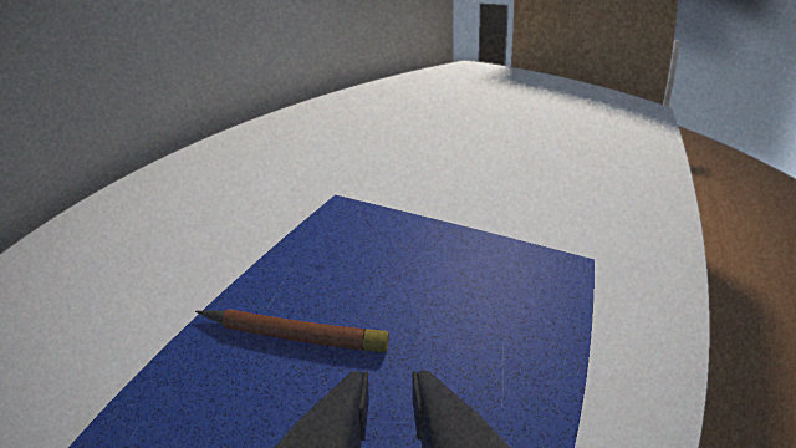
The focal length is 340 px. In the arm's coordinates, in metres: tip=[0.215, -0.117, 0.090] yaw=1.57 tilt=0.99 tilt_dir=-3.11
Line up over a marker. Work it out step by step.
Marker: pixel (301, 330)
Going straight down, the gripper lands at: (394, 420)
Offset right in the picture ≈ -0.052 m
Offset up in the picture ≈ 0.050 m
Picture right, in the arm's axes = (cos(yaw), sin(yaw)) = (cos(1.57), sin(1.57)) = (0.001, 1.000)
Picture up, in the arm's axes = (-sin(yaw), cos(yaw)) = (-1.000, 0.001)
Move = offset right × picture right + offset up × picture up = -0.052 × (0.001, 1.000) + 0.050 × (-1.000, 0.001) = (-0.050, -0.052) m
New position = tip + move = (0.215, -0.117) + (-0.050, -0.052) = (0.165, -0.169) m
Length of the move = √((-0.050)² + (-0.052)²) = 0.072 m
Lined up already (within 0.02 m)? 0.072 ≥ 0.02, so no
